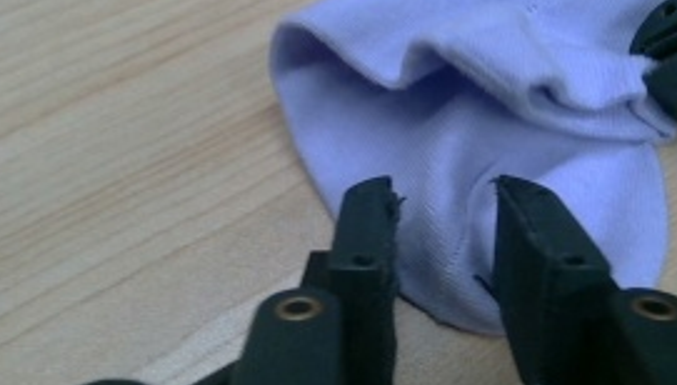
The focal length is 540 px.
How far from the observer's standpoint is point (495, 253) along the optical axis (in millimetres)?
92

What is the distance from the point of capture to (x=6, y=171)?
13.3 cm

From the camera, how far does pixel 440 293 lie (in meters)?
0.098

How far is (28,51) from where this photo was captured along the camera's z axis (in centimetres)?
14.8

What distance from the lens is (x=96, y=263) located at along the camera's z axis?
122mm

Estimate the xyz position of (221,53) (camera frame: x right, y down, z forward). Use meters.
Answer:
(-0.030, -0.036, 0.145)

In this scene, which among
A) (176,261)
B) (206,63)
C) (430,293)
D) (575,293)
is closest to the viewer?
(575,293)

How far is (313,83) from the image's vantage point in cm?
12.0

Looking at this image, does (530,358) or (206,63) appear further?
(206,63)

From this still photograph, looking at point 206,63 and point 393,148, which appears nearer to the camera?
point 393,148

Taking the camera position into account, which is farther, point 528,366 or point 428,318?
point 428,318

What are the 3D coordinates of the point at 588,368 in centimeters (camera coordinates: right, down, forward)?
(3.4, 2.4, 7.1)

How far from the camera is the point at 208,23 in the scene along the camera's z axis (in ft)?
0.489

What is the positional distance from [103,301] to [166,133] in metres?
0.041

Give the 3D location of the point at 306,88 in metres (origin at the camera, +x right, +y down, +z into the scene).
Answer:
(-0.007, -0.023, 0.123)

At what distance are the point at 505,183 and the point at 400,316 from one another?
37 mm

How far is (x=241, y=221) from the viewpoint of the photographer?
124 millimetres

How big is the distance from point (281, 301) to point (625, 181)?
75 millimetres

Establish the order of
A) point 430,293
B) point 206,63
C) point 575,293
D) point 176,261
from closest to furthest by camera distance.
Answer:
1. point 575,293
2. point 430,293
3. point 176,261
4. point 206,63

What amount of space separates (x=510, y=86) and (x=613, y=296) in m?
0.037

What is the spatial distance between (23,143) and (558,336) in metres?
0.127

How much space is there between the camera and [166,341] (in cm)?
11.4

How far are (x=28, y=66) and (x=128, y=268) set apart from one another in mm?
64
